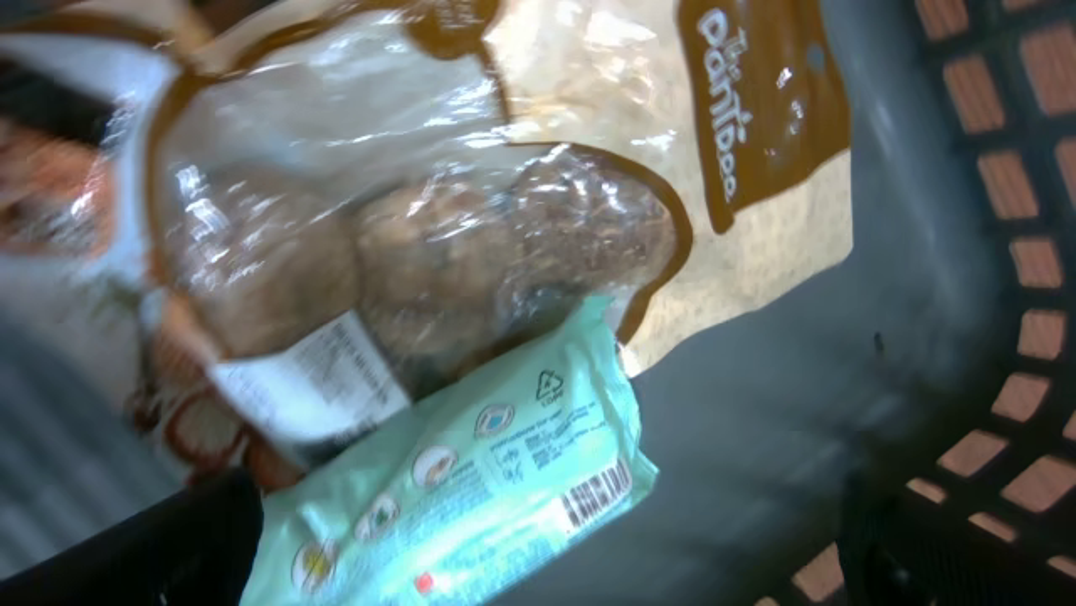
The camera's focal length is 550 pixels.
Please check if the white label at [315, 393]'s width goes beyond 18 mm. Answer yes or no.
yes
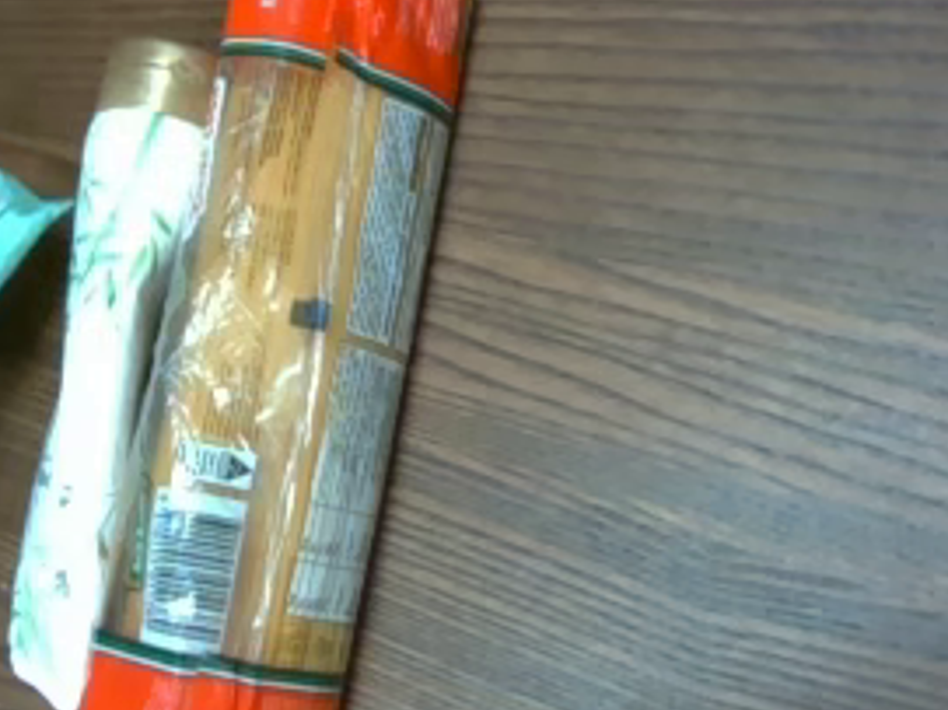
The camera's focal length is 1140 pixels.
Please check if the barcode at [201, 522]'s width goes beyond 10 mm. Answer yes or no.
yes
